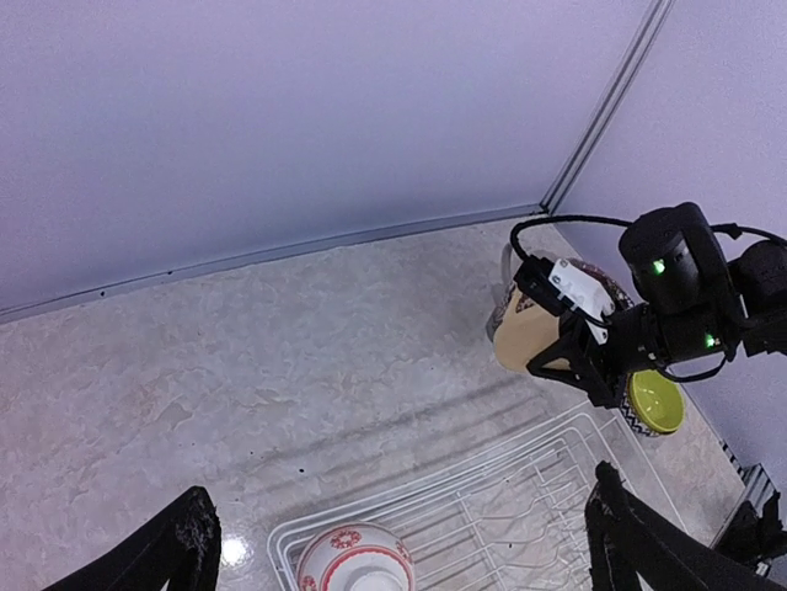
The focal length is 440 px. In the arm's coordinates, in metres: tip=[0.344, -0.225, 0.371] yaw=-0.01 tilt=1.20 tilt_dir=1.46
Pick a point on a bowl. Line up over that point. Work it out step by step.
Bowl: pixel (353, 557)
Going straight down, the gripper lands at: (303, 587)
Error right in the image ≈ 0.035 m
Error up in the image ≈ 0.025 m
Image right, in the arm's axes = (cos(yaw), sin(yaw)) = (cos(-0.01), sin(-0.01)) = (1.000, -0.010)
Image up, in the arm's axes = (-sin(yaw), cos(yaw)) = (0.010, 1.000)
Move = error right * image right + error up * image up = 0.035 * (1.000, -0.010) + 0.025 * (0.010, 1.000) = (0.035, 0.025) m
Target = tip + move = (0.344, -0.225) + (0.035, 0.025) = (0.379, -0.200) m
Length of the move = sqrt(0.035^2 + 0.025^2) = 0.043 m
Lined up before the move (within 0.02 m)? 0.043 >= 0.02, so no
